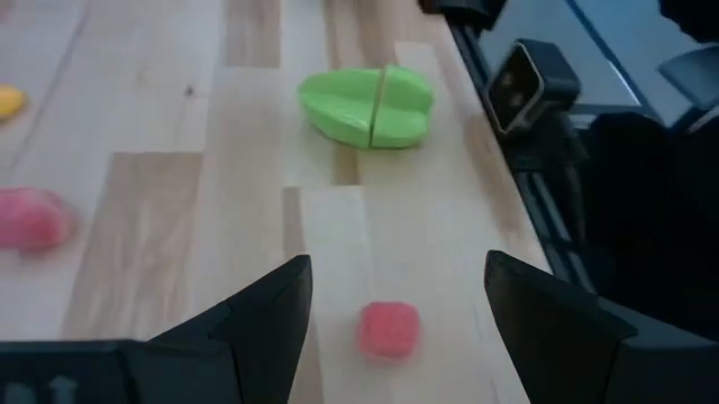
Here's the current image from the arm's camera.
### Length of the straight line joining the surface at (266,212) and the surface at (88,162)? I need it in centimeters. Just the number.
10.1

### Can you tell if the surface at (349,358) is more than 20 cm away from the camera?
nope

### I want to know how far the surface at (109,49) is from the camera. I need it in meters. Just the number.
0.242

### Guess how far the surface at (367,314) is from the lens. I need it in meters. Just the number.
0.162

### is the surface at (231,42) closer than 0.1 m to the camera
nope

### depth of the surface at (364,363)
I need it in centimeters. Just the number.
16.4

